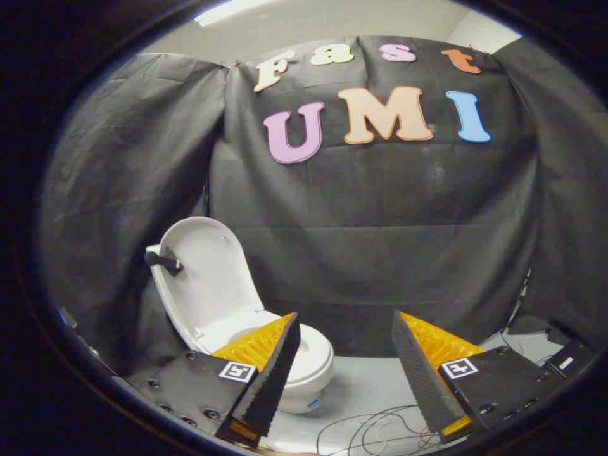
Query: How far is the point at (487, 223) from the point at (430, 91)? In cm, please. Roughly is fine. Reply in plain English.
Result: About 69cm apart.
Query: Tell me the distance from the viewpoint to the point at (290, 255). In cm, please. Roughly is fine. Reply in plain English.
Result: 89cm, roughly.
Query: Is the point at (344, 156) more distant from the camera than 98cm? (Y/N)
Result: N
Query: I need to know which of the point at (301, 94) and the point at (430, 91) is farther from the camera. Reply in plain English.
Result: It would be the point at (301, 94).
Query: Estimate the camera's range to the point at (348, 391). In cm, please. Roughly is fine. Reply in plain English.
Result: Somewhere near 54cm.
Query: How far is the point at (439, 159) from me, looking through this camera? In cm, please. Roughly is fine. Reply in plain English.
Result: The depth is 61cm.
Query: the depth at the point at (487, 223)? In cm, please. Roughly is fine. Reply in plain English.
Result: Estimated at 58cm.
